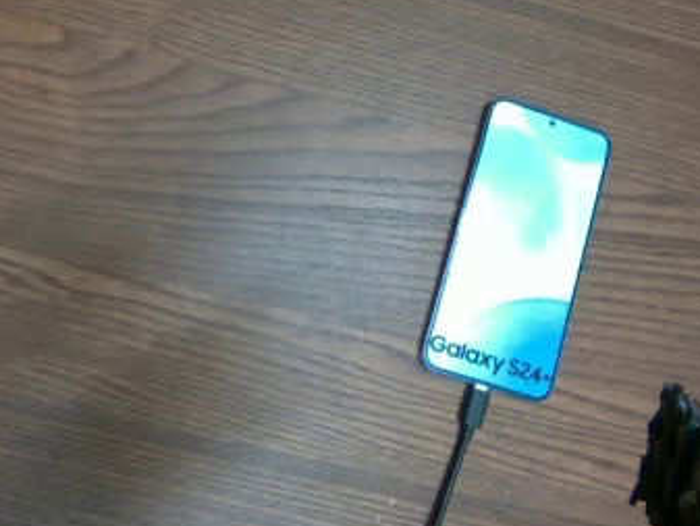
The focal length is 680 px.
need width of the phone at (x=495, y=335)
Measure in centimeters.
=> 7.5
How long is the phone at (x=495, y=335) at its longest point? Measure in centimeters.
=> 15.7
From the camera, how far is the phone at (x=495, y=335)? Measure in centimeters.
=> 36.7
